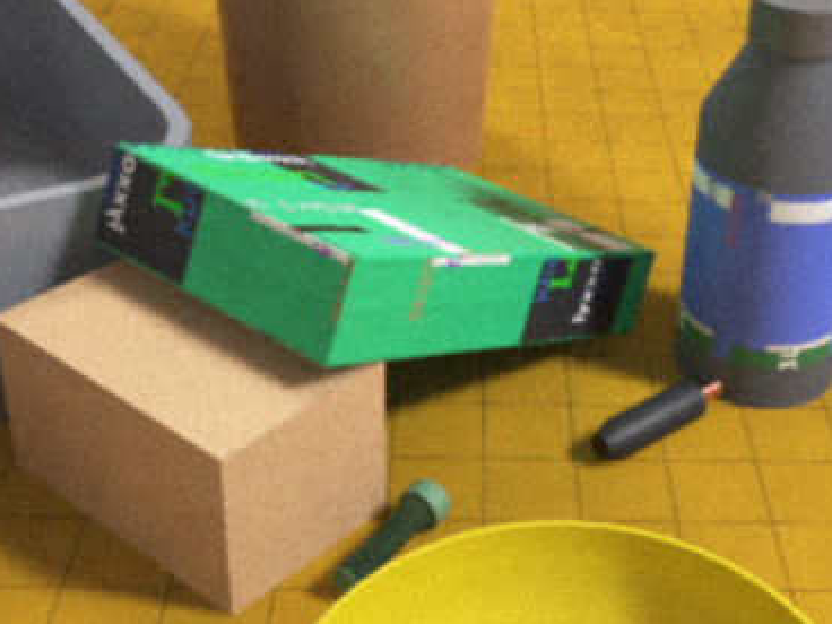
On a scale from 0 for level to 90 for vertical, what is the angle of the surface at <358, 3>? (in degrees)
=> 87 deg.
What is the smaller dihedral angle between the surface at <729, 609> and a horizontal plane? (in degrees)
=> 75 deg.
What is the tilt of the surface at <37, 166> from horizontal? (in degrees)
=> 0 deg.
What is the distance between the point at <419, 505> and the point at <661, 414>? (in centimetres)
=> 7.7 centimeters.
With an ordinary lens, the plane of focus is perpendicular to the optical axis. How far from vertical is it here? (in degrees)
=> 33 deg.
